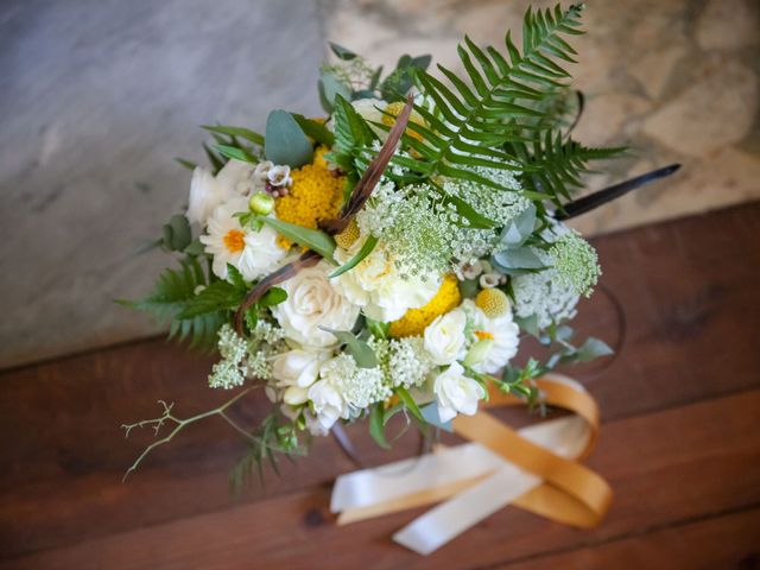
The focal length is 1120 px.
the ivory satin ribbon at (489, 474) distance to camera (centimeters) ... 91.6
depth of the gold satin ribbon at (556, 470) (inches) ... 35.6
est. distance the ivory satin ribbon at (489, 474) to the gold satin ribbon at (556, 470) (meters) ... 0.054
